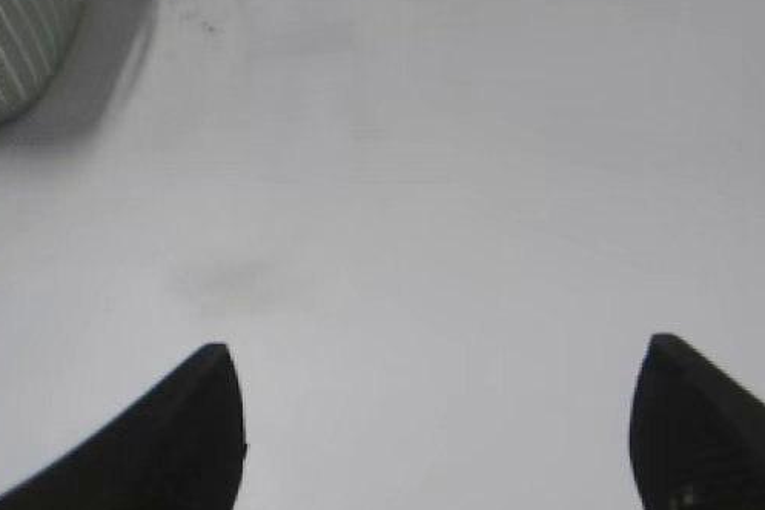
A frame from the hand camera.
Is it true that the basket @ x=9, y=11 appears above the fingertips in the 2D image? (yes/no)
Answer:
yes
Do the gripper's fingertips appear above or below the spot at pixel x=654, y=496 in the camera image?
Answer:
above
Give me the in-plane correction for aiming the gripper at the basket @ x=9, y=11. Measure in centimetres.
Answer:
left by 20.5 cm, up by 2.3 cm
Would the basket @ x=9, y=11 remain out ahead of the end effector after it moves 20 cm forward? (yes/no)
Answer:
yes
